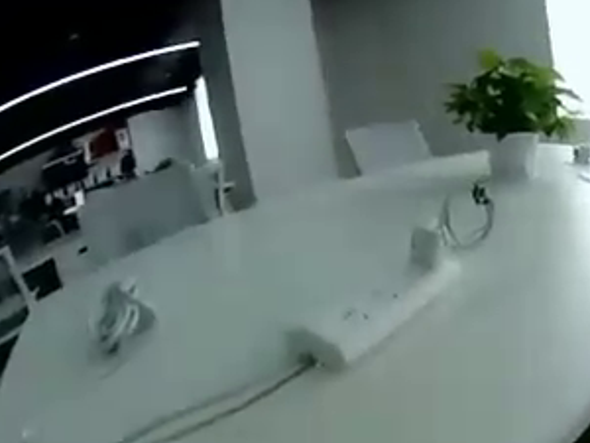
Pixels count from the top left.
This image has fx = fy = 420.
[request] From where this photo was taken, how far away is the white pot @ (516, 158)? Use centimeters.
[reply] The depth is 98.6 cm.
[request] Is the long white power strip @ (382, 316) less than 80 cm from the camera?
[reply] yes
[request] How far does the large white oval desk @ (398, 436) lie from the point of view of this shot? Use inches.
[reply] 9.5 in from the camera.
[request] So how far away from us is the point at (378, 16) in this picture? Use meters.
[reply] I'd say 3.307 m.
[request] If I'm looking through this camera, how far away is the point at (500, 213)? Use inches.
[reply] The depth is 27.4 in.
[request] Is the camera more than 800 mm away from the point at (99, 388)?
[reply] no
